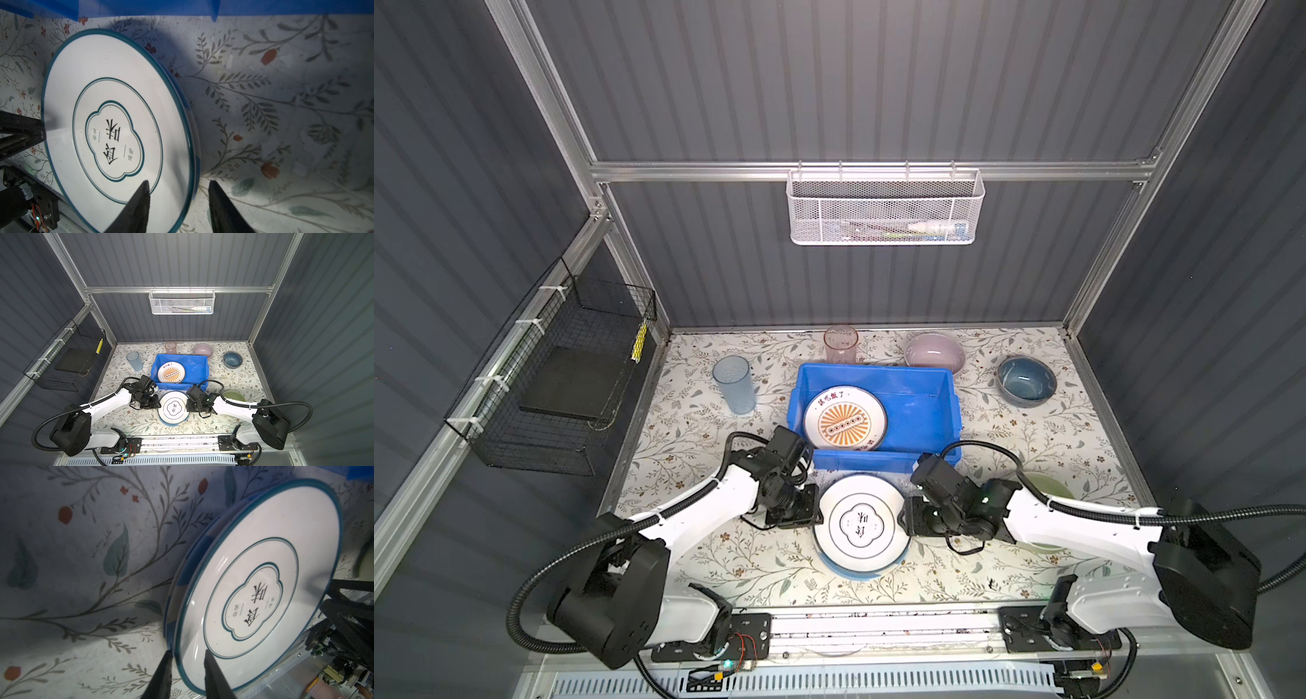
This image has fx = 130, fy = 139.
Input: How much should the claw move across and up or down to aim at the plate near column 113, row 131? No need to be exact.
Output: left: 0.07 meters / up: 0.01 meters
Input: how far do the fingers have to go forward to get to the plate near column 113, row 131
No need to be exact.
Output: 0.06 meters
